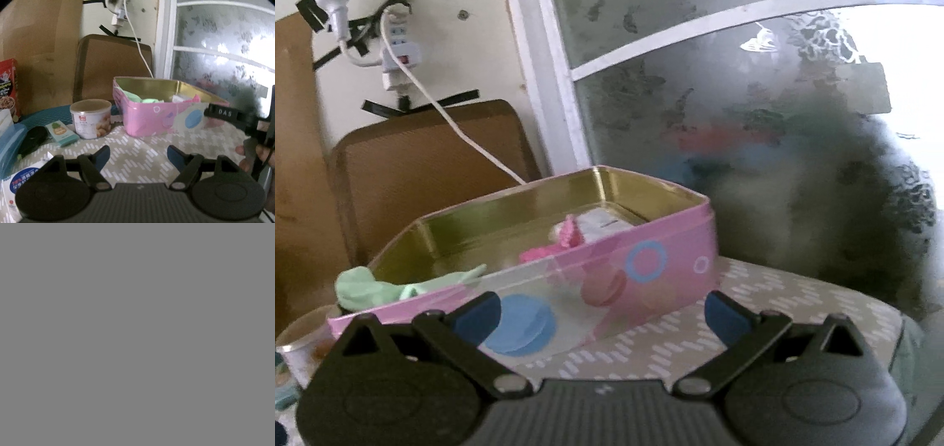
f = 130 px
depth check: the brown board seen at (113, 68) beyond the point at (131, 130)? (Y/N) Y
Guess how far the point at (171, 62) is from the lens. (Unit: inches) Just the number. 23.8
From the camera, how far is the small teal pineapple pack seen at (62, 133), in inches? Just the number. 8.1
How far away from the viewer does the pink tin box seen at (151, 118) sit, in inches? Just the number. 9.1
